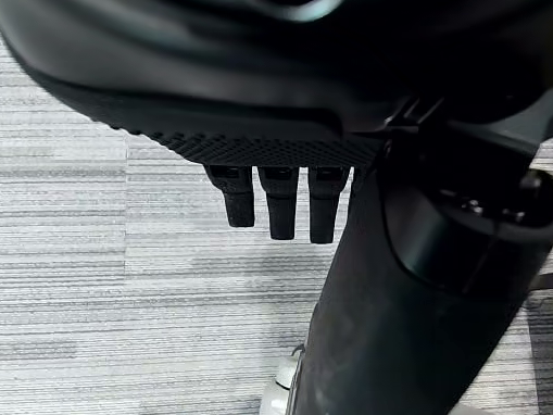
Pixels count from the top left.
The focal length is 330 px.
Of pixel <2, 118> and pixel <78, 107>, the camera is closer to pixel <78, 107>.
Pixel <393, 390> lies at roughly 6.2 centimeters from the camera.
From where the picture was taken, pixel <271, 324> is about 53.2 centimeters away.
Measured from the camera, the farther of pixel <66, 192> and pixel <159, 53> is pixel <66, 192>.
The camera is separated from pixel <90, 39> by 5.2 centimeters.
